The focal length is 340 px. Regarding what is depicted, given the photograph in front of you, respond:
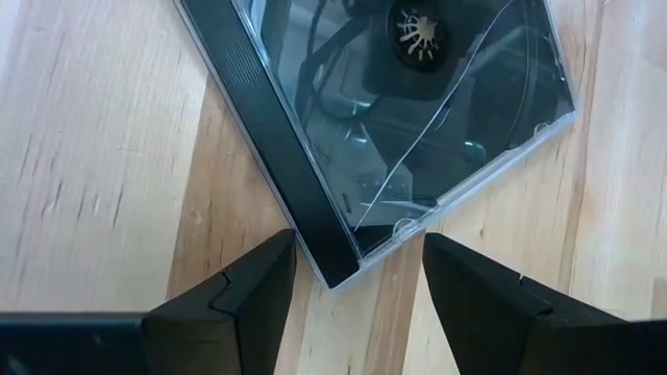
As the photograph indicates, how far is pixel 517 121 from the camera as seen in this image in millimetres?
139

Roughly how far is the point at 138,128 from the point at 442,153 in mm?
96

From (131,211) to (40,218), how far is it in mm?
18

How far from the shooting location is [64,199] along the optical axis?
0.255 feet

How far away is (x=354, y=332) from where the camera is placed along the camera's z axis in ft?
0.366

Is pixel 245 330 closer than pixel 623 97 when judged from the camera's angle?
Yes

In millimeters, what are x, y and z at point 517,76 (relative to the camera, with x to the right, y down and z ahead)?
(75, -47, 138)

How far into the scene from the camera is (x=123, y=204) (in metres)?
0.083

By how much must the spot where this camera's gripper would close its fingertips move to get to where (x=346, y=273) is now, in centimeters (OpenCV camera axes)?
(-0.7, 0.7, -0.3)

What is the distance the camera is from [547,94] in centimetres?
14.6

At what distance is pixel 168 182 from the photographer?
8.6 centimetres

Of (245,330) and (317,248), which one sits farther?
(317,248)

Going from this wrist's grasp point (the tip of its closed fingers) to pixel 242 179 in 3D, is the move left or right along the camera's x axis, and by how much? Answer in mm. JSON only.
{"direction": "left", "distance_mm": 36}

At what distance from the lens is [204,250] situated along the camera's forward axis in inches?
3.60

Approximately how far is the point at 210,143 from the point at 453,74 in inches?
3.48

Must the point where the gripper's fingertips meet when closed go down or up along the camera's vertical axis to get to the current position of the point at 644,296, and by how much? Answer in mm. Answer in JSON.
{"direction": "down", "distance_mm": 44}

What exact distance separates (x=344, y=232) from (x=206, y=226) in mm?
41

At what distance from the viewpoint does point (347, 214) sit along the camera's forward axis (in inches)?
4.21

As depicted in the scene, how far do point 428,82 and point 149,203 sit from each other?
9.6cm

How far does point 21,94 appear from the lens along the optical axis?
7.4 centimetres

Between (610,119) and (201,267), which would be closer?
(201,267)

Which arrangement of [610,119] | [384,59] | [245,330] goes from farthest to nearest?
[610,119] → [384,59] → [245,330]

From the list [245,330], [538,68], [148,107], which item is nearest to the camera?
[245,330]

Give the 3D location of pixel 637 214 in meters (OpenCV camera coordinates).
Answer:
(0.174, 0.014, 0.192)

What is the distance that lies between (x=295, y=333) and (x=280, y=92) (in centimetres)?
7.2

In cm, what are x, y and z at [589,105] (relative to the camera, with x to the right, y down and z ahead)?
(12.7, -4.3, 16.7)

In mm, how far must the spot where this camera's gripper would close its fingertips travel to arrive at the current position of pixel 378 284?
15
